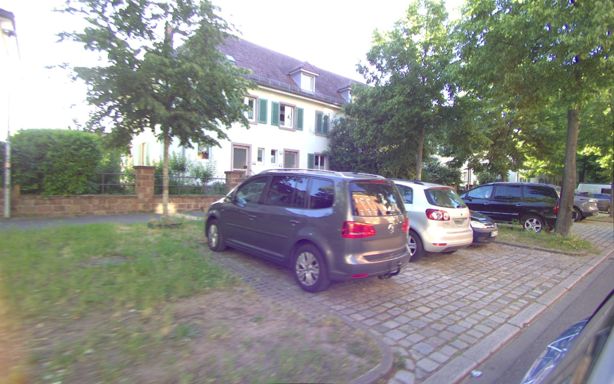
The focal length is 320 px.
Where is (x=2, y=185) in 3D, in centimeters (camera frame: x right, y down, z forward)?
(-792, -8, 838)

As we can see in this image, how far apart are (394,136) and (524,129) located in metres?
9.81

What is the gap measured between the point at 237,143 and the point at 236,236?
12.0 metres

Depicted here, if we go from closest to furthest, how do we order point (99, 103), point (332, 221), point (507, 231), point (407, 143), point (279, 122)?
point (332, 221)
point (99, 103)
point (507, 231)
point (407, 143)
point (279, 122)

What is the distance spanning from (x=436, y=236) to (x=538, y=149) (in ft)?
67.4

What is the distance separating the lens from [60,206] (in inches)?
364

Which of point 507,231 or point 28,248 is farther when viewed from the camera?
point 507,231

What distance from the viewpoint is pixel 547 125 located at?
1947cm

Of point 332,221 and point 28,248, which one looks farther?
point 28,248

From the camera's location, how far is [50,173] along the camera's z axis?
919cm

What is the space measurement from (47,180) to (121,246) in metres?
5.38

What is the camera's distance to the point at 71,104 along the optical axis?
20.0 feet

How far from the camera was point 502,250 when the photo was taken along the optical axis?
7705mm

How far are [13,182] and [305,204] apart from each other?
28.6 ft

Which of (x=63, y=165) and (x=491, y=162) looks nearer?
(x=63, y=165)

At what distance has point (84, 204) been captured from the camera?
31.5 feet

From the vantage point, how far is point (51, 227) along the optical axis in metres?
6.89

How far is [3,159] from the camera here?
824 centimetres

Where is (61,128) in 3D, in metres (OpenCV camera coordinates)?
(-7.49, -1.79, 9.85)

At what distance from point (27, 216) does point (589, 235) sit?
1749 cm

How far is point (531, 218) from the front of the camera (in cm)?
1117

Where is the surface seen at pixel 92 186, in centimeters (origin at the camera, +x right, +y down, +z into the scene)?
(-661, -6, 996)

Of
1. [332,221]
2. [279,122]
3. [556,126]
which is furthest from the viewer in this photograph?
[556,126]
